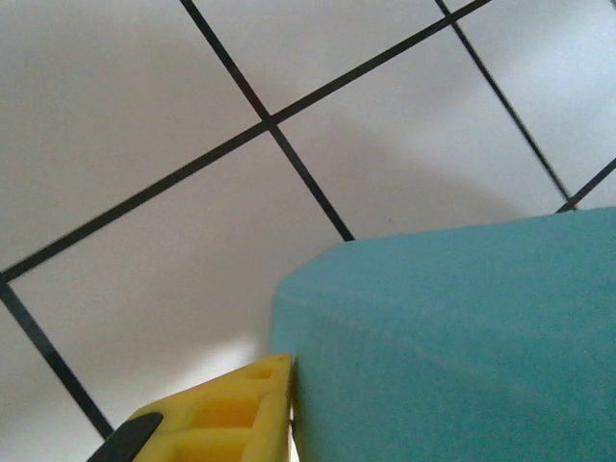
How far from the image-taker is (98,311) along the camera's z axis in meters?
0.12

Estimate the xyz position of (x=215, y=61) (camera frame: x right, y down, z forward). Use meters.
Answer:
(-0.033, -0.062, 0.138)

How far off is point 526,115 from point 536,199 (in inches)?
1.56

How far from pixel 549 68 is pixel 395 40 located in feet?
0.27

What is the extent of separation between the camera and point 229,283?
12.9 centimetres

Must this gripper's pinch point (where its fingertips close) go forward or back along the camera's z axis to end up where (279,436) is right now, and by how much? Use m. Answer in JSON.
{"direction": "back", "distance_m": 0.036}

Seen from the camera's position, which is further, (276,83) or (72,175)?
(276,83)

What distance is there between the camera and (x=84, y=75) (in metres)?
0.12

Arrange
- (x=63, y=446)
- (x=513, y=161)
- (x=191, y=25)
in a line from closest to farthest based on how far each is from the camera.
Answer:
(x=63, y=446) → (x=191, y=25) → (x=513, y=161)

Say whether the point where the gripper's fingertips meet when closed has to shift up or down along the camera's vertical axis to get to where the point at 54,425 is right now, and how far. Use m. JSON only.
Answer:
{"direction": "down", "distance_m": 0.023}

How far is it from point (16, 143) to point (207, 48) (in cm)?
7.0

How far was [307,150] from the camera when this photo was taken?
0.14 meters

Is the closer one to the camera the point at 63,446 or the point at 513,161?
the point at 63,446

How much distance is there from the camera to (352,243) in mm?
138

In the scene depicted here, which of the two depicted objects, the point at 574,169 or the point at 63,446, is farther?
the point at 574,169

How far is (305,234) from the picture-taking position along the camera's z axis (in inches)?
5.44

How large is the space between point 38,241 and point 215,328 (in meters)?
0.06

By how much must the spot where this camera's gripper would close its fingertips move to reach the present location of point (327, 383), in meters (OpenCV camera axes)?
(0.003, -0.004, -0.017)

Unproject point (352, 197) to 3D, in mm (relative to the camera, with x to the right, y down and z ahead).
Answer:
(18, -13, 145)

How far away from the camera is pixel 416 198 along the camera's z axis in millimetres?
152

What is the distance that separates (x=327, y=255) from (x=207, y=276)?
4.2cm

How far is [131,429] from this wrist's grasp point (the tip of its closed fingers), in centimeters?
4.5

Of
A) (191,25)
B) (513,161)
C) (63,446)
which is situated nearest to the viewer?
(63,446)

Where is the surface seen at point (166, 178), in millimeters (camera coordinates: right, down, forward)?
(-47, -18, 128)

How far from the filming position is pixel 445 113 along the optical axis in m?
0.16

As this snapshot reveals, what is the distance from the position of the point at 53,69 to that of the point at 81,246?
5.9cm

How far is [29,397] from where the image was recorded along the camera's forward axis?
4.34 inches
